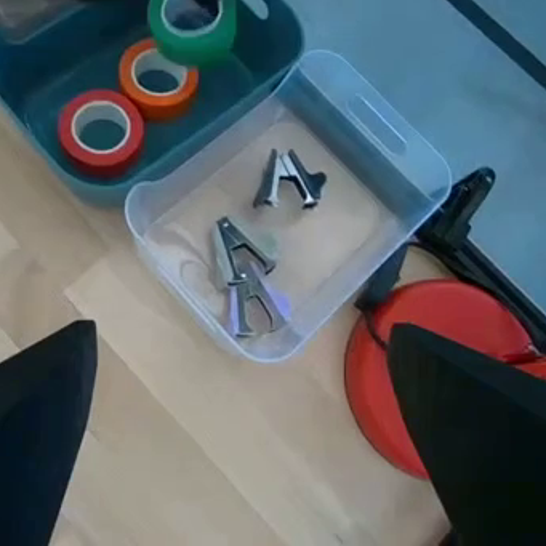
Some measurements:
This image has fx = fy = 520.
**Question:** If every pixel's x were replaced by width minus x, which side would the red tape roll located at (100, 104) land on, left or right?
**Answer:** right

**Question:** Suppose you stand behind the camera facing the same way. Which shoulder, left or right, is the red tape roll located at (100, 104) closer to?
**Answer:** left

